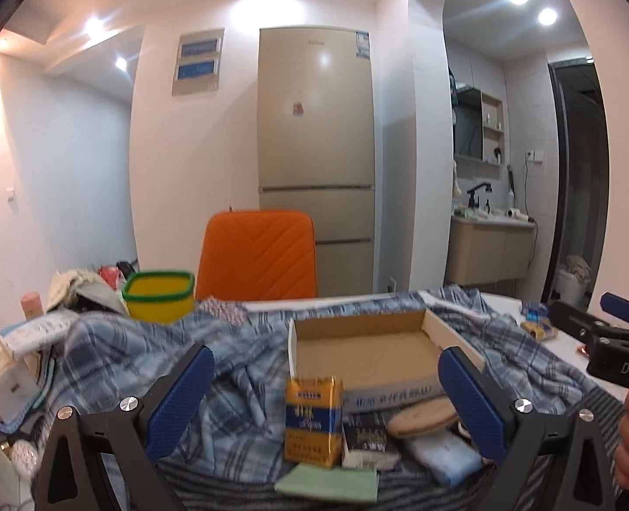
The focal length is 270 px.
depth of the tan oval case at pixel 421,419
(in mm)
Approximately 219 mm.
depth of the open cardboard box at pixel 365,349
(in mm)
Approximately 397 mm.
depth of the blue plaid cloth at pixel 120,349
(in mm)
Approximately 172 mm.
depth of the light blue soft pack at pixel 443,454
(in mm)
Approximately 169 mm.
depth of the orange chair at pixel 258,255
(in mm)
Approximately 755 mm.
